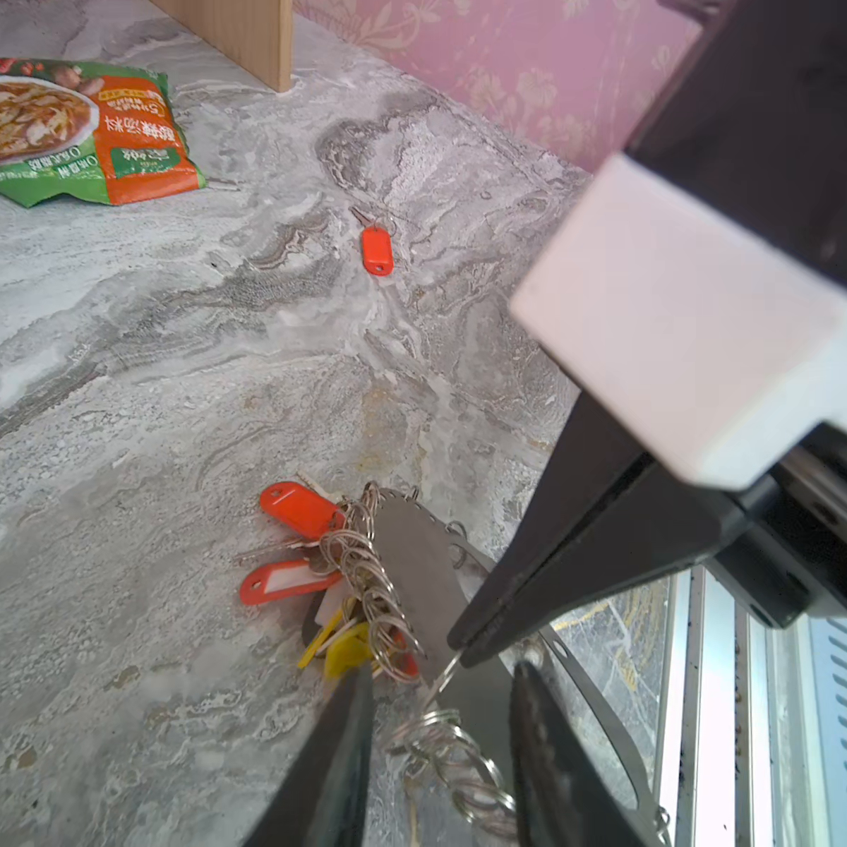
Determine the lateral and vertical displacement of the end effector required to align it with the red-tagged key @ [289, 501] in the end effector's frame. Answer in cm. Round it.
Left by 7 cm, down by 5 cm.

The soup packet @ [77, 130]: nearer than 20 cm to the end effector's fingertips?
No.

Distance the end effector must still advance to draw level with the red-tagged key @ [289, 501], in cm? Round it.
13 cm.

